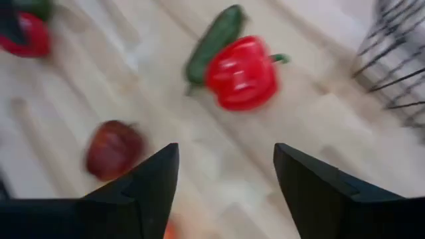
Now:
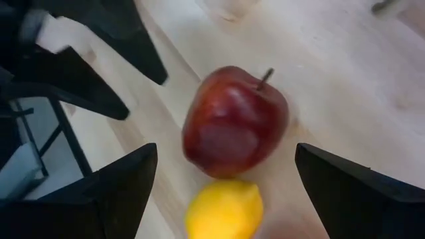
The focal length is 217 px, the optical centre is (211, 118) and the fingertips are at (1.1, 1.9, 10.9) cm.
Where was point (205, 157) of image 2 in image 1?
[98, 171]
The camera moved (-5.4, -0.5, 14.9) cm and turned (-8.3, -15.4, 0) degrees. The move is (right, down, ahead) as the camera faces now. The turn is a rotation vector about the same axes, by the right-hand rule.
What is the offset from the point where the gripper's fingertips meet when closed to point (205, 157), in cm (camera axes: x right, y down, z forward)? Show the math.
Match in image 1: (98, 171)
Lens distortion: small
Corrected for the turn = (98, 171) rotated by (8.3, 15.4, 0) degrees = (166, 135)
Shift in x = 166 − 205 = -39 px
Pixels from centre = 166 − 211 = -45 px
Depth = (focal length × move right − pixels from centre × move ahead) ÷ shift = (217 × (-5.4) − (-45) × 14.9) ÷ (-39) = (-1171.8 − (-670.5)) ÷ (-39) = -501.3 ÷ (-39) = 12.9 cm
Right of the camera = (x − centre x) × depth ÷ focal length = (205 − 211) × 12.9 ÷ 217 = -0.4 cm
Down from the camera = (y − centre y) × depth ÷ focal length = (157 − 118) × 12.9 ÷ 217 = 2.3 cm
From the fingertips = (right, down, depth) − fingertips = (-0.4, 2.3, 12.9) − (1.1, 1.9, 10.9) = (-1.5, 0.4, 2.0) cm
Would closing now pinch that exact spot? no
